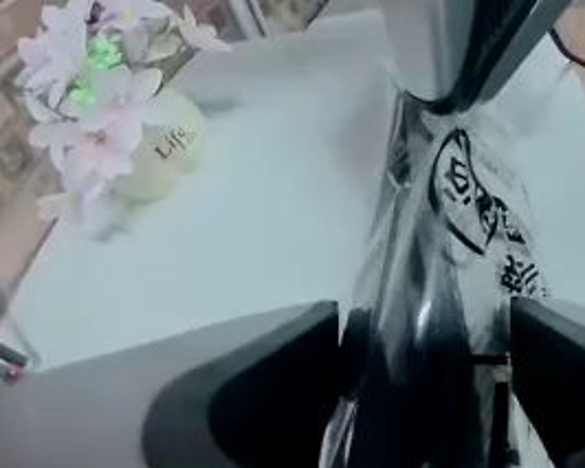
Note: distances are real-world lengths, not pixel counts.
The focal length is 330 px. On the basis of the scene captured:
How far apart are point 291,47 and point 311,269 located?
0.36m

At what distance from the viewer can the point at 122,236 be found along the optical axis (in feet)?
1.19

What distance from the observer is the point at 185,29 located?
279mm

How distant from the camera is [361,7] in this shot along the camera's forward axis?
31.50 inches

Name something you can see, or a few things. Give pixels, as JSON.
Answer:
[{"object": "bag", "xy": [462, 203]}]

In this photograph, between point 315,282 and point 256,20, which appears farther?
point 256,20

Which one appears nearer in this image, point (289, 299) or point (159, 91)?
point (289, 299)

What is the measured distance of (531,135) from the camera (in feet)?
0.70

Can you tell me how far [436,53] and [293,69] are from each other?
0.39 meters

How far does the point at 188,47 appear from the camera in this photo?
11.23 inches

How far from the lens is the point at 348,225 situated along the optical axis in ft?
0.82

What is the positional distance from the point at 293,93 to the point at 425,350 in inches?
13.70

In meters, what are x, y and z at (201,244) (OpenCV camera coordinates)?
(-0.078, 0.011, 0.306)

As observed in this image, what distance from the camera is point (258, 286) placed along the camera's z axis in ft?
0.85

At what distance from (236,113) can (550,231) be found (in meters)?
0.36

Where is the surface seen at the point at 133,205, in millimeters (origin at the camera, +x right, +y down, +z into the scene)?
(-176, -25, 382)

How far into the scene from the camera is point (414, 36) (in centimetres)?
7.0

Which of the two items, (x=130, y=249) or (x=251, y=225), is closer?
(x=251, y=225)
